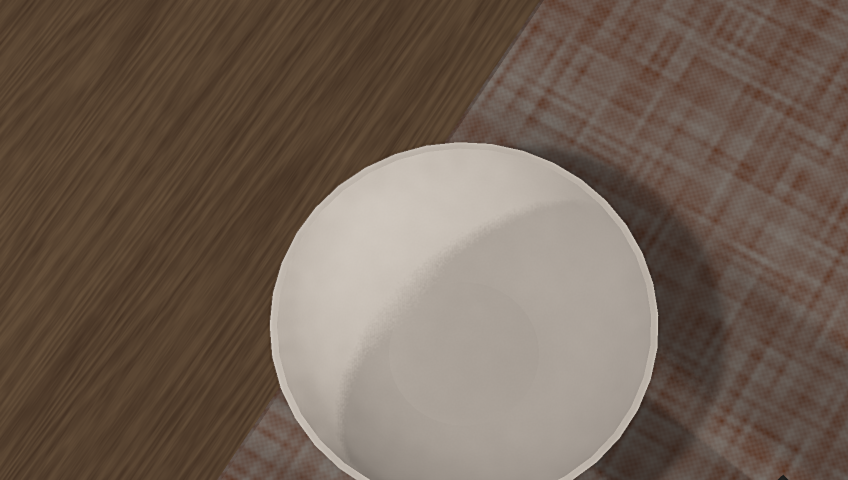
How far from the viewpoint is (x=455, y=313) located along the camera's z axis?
0.828 metres

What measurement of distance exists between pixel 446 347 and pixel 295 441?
78 mm

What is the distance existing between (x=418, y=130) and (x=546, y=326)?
2.696ft

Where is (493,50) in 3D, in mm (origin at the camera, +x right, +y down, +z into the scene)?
(62, -168, 1659)

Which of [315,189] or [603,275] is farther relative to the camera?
[315,189]

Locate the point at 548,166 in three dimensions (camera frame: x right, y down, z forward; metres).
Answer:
(0.054, -0.032, 0.803)

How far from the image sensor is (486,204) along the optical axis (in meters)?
0.827

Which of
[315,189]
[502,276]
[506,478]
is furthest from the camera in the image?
[315,189]

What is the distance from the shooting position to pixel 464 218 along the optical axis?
83.0 cm

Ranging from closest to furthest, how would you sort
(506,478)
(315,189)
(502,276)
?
(506,478) → (502,276) → (315,189)

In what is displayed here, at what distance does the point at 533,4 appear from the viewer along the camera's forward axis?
167.5 cm

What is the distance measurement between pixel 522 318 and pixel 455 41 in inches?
33.98

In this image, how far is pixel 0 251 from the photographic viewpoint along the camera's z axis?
1.601 metres

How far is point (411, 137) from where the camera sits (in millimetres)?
1631

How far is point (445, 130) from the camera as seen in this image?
64.27 inches

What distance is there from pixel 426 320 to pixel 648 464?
0.380 ft

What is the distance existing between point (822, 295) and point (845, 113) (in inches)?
3.57

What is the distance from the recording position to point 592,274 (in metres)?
0.814

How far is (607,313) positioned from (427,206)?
0.304 ft

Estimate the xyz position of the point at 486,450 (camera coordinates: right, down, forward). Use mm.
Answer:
(27, 91, 803)

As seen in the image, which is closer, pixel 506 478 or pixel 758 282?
pixel 506 478

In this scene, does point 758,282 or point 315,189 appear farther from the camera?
point 315,189

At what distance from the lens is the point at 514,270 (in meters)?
0.833
